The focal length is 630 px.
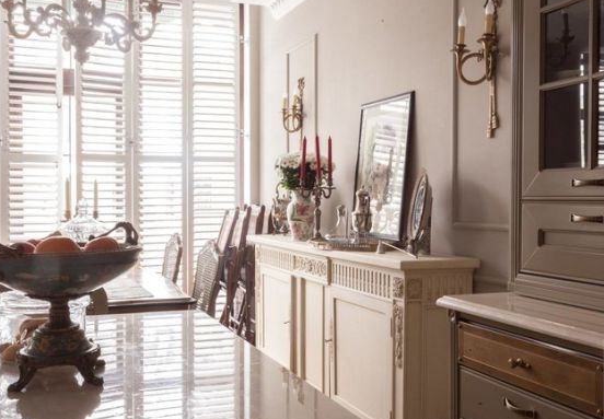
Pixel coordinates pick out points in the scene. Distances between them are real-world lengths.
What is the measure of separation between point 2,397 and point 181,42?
4.50 metres

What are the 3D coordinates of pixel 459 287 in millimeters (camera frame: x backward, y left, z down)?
(-2645, -648, 321)

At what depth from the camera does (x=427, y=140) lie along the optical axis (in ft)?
9.81

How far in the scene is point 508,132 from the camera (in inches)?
98.2

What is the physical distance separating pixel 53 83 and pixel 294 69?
6.26 feet

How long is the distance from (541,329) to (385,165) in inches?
69.6

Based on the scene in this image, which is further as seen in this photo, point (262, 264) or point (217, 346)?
point (262, 264)

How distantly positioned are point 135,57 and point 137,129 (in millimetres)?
584

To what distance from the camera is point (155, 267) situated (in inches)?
205

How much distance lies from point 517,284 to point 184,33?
4.02m

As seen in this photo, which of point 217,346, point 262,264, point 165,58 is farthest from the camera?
point 165,58

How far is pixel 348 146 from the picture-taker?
12.4ft

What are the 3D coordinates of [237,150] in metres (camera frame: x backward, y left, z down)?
(-5.41, 0.55, -0.51)

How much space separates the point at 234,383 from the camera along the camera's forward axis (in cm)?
119

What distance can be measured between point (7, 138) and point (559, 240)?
416cm

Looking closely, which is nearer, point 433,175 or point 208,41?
point 433,175

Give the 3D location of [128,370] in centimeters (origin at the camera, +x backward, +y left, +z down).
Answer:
(-128, 36, 33)

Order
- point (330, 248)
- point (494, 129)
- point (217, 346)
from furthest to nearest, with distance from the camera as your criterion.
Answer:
point (330, 248)
point (494, 129)
point (217, 346)

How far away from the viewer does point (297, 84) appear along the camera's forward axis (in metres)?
4.54

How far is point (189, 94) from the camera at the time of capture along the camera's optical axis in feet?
17.1

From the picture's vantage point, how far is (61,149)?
4894mm

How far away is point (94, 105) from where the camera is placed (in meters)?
4.95

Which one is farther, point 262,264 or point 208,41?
point 208,41
